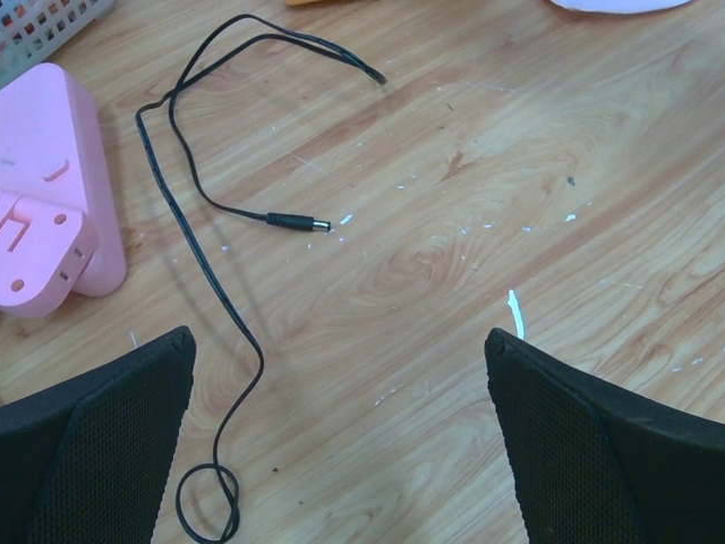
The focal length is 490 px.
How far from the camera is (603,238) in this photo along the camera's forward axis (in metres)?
0.272

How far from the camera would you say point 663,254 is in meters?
0.267

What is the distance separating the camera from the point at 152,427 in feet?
0.376

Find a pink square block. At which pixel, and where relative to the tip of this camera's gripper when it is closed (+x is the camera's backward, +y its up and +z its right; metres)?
[9,251], offset (-0.065, 0.030, -0.153)

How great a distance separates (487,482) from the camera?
219 mm

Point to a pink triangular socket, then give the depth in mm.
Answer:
(56, 149), 252 mm

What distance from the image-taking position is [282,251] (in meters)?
0.271

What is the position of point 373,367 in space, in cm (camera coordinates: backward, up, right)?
(-24.2, -4.7, 0.5)

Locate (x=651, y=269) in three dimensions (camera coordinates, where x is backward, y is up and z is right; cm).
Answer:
(-26.4, 0.1, 15.2)

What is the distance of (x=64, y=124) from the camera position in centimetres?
25.6

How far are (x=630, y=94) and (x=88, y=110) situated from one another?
33.4 cm

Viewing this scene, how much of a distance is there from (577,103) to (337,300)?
0.201 meters

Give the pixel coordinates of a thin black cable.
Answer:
[193,240]

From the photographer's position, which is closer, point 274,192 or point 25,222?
point 25,222

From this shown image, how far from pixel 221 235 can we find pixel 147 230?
0.044m

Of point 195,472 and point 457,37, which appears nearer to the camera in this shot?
point 195,472

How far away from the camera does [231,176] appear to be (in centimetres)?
29.4

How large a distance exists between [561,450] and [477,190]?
208 millimetres

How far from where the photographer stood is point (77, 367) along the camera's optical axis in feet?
0.796

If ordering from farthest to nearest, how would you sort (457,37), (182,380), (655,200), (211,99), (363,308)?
(457,37)
(211,99)
(655,200)
(363,308)
(182,380)
